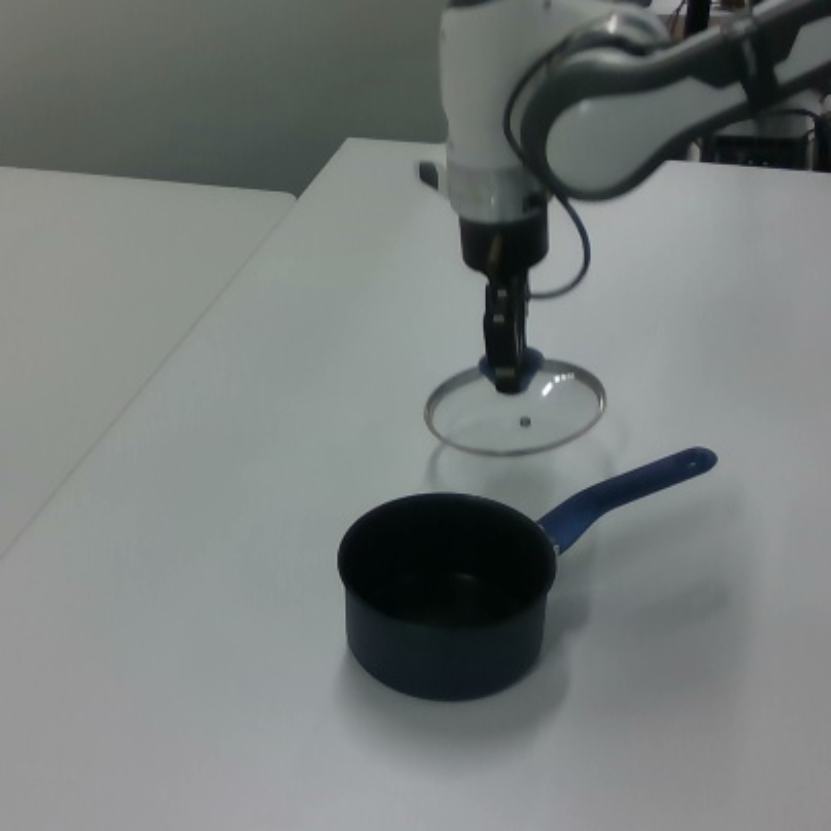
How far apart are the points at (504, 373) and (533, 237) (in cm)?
13.2
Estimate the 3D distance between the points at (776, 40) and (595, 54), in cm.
12.5
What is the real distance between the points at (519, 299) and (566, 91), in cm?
25.1
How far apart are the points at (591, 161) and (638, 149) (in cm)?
3.3
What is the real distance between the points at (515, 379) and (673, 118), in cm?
32.4
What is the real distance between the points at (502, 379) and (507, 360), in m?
0.037
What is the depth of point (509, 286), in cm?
107.3
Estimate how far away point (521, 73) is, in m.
0.953
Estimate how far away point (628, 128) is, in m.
0.864
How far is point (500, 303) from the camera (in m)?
1.075
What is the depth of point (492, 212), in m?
1.026
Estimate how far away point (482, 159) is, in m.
1.000
